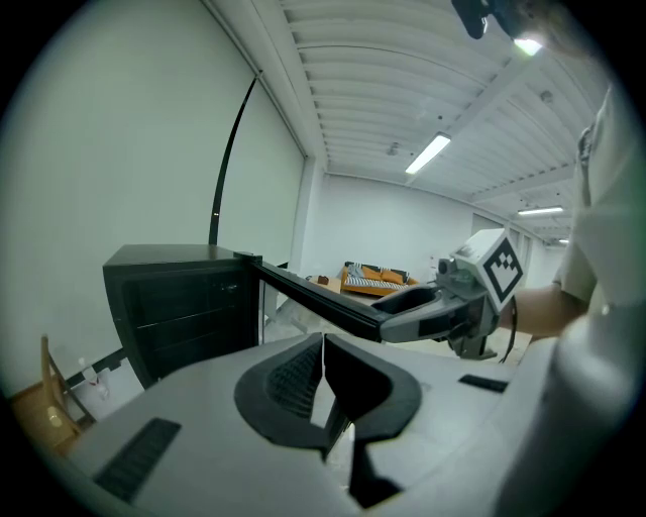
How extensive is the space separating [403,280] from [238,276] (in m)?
3.81

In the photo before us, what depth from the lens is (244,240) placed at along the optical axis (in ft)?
4.63

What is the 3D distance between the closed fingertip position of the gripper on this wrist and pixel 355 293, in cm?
341.7

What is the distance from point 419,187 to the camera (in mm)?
3218

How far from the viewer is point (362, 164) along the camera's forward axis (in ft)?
10.24

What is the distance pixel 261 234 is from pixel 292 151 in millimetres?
1414

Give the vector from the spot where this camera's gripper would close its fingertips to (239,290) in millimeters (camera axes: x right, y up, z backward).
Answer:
(-263, -44, -324)

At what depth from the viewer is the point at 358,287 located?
10.339ft

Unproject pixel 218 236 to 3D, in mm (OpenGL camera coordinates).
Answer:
(-811, 174, -1056)

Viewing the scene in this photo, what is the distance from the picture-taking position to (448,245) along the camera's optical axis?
3399mm

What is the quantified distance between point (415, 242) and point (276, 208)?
11.152 feet

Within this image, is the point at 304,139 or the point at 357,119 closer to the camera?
the point at 357,119

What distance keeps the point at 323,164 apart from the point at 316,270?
257.7 cm

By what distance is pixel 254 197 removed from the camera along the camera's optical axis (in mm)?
1429

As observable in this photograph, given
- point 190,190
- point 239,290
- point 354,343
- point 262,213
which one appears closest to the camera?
point 354,343

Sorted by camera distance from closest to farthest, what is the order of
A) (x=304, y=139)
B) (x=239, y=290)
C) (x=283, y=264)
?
(x=239, y=290) < (x=304, y=139) < (x=283, y=264)

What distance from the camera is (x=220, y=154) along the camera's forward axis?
2.900 feet

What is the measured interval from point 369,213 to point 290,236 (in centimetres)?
210.8

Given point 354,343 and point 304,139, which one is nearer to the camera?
point 354,343

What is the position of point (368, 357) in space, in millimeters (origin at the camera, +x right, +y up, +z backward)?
(23, -50, -67)

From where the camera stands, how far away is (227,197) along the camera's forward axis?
1.06 meters

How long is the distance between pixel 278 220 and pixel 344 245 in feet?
6.80

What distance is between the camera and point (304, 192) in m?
2.68

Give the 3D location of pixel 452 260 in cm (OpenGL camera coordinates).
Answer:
(17.9, -0.1, -17.1)

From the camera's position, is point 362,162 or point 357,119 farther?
point 362,162

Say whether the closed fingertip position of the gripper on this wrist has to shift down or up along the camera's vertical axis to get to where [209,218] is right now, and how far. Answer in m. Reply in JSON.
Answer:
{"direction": "up", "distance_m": 0.354}

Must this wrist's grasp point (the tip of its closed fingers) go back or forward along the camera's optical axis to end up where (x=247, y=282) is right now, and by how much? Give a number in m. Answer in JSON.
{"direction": "forward", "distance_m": 0.335}
